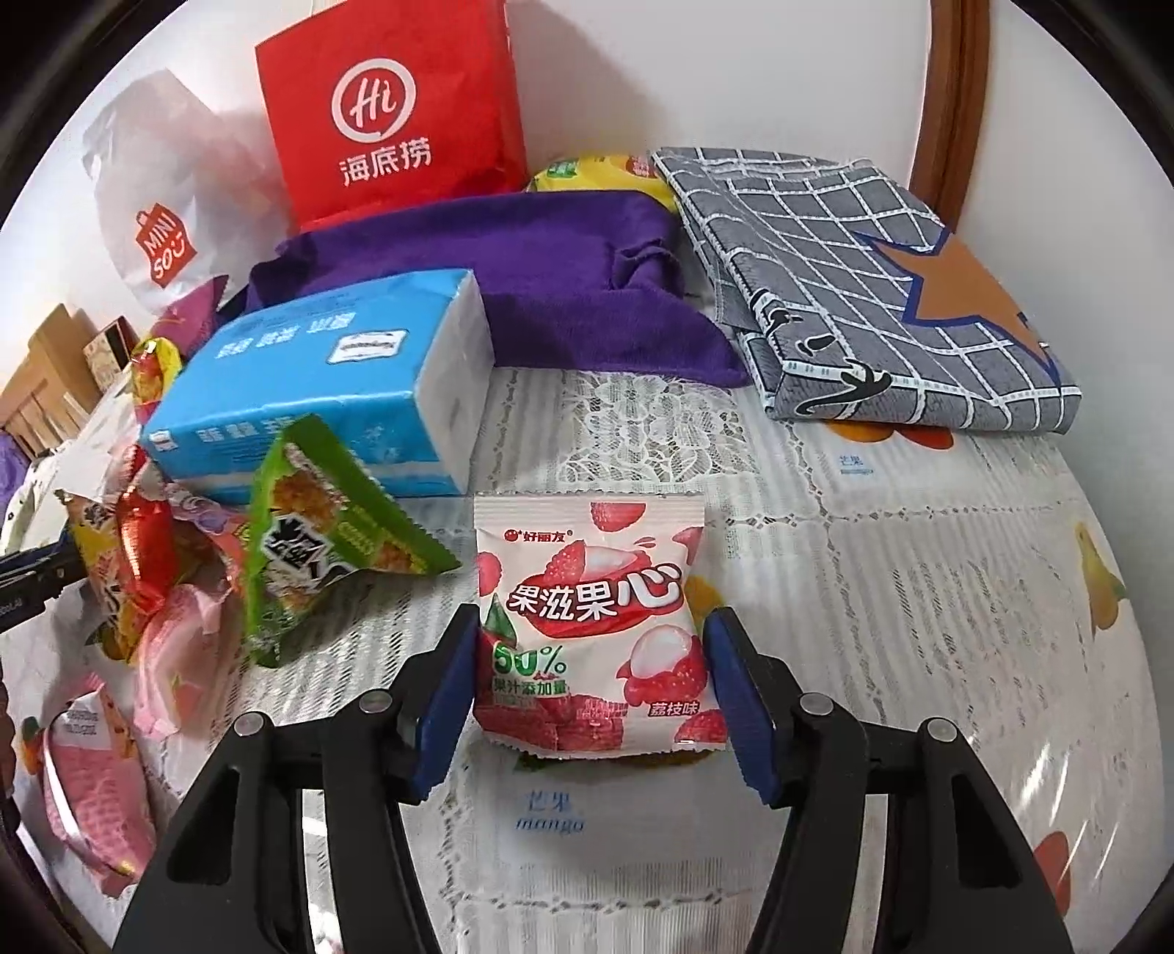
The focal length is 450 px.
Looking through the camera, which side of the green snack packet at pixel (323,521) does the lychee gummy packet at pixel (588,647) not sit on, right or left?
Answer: left
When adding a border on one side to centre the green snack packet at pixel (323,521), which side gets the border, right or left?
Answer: left
